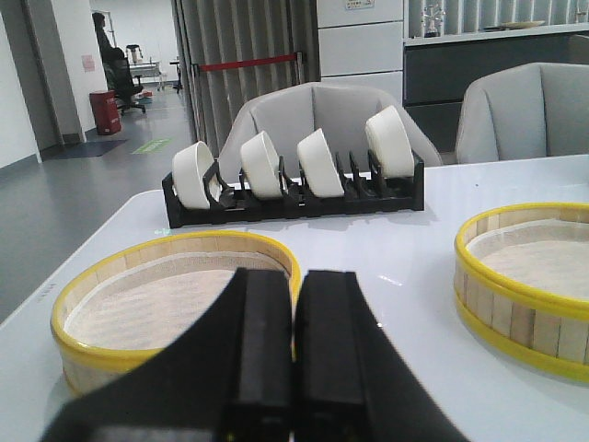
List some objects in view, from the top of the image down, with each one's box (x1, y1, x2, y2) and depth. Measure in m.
1. gray chair: [456, 63, 589, 163]; 1.076 m
2. gray chair: [219, 82, 442, 182]; 1.058 m
3. white cup: [365, 106, 414, 178]; 0.678 m
4. white cup: [297, 128, 344, 198]; 0.687 m
5. white cup: [240, 131, 283, 200]; 0.701 m
6. white cup: [172, 141, 221, 209]; 0.702 m
7. black dish rack: [162, 151, 424, 228]; 0.730 m
8. round tray with yellow rim: [454, 203, 589, 381]; 0.451 m
9. round tray with yellow rim: [51, 230, 301, 394]; 0.457 m

